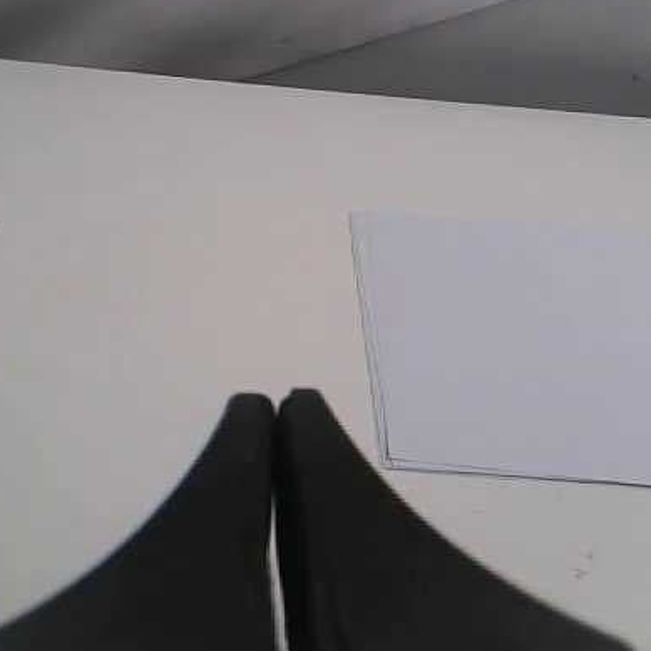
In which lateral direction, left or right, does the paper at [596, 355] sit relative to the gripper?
right
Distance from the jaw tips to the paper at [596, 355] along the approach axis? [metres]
0.278 m
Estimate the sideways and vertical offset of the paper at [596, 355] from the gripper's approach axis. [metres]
right: 0.165 m and down: 0.119 m
